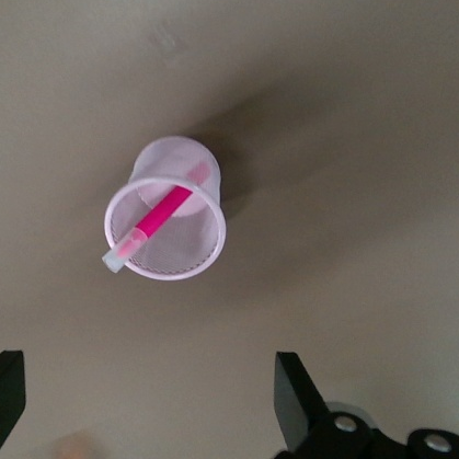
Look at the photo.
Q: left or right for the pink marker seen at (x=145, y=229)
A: Pretty sure it's left.
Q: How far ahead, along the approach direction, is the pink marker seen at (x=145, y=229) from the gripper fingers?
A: About 6.4 in.
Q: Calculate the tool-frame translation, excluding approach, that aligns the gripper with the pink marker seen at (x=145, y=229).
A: Move 0.6 in left and 1.0 in up.
